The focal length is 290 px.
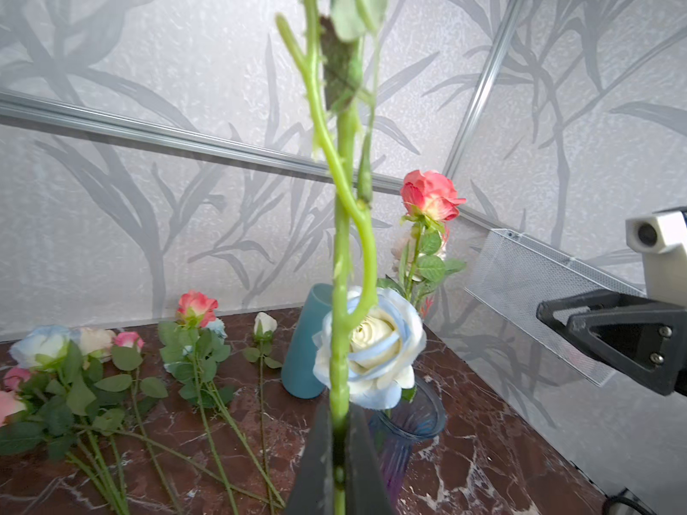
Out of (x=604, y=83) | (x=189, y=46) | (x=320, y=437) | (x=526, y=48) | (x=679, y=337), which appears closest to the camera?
(x=320, y=437)

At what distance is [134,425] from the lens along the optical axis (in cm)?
46.1

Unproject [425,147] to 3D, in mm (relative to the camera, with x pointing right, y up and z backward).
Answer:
(253, 317, -890)

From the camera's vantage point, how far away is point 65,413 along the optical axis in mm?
405

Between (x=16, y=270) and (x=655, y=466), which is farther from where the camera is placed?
(x=655, y=466)

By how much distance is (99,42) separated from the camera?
1.444ft

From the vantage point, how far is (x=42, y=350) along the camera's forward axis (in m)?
0.44

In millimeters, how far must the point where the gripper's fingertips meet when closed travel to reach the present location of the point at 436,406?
345

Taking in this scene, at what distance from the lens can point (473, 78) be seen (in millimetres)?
862

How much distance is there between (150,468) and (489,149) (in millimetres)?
1050

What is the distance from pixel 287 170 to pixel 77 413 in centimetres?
55.5

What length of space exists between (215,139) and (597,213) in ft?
2.83

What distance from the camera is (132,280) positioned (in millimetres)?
623

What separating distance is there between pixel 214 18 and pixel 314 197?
39.1 centimetres

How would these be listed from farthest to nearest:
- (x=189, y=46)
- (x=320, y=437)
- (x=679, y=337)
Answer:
(x=189, y=46) → (x=679, y=337) → (x=320, y=437)

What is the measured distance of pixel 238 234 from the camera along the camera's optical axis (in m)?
0.71

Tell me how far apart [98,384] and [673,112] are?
1173 mm

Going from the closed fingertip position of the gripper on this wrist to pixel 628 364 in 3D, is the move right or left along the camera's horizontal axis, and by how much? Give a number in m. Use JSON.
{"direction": "right", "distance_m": 0.233}

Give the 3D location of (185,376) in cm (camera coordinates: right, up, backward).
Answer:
(-29.1, -20.5, -52.8)

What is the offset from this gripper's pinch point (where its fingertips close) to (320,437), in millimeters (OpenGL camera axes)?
(-4, 6, 18)

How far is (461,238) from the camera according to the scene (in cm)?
95.5

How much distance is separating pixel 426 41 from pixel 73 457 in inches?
40.27

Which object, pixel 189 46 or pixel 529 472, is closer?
pixel 189 46

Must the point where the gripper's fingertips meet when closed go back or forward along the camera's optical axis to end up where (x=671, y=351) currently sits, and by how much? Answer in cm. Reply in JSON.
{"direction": "forward", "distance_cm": 13.1}

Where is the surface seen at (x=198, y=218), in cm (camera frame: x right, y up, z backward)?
(-32.3, 8.1, -63.7)

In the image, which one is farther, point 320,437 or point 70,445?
point 70,445

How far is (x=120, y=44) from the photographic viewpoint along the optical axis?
454 mm
